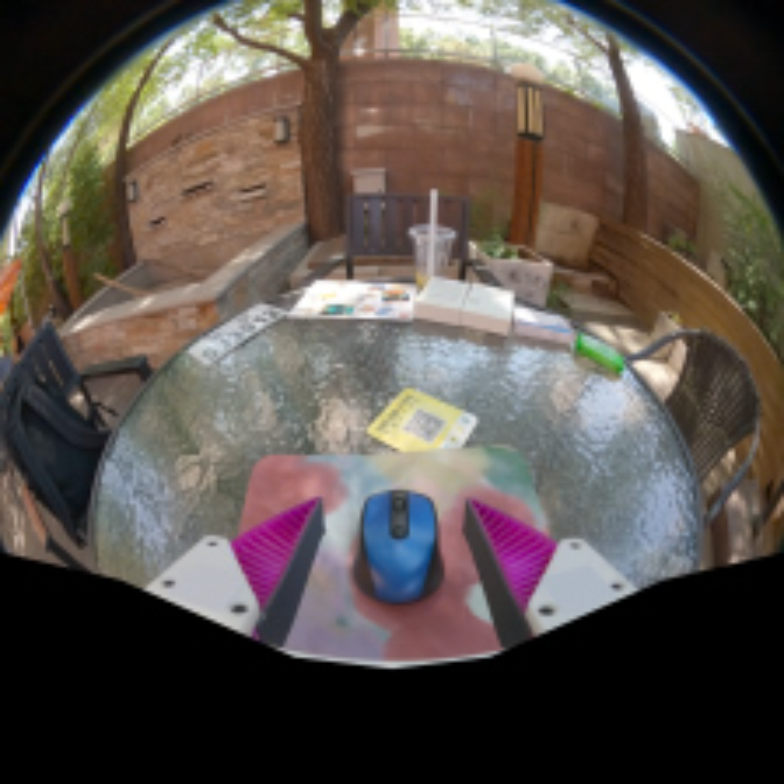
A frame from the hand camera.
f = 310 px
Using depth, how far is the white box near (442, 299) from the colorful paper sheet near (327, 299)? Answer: 0.206 m.
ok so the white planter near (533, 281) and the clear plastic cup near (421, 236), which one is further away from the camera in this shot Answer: The white planter.
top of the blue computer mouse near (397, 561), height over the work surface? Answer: 0.041 m.
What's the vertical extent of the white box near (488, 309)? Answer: 0.024 m.
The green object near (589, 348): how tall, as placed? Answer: 0.018 m.
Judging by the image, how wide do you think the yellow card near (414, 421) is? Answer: 0.084 m.
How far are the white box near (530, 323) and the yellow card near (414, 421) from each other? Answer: 0.265 m.
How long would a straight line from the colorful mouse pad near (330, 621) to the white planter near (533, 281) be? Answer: 1.804 m.
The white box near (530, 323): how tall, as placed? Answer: 0.017 m.
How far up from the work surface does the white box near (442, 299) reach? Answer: 0.026 m.
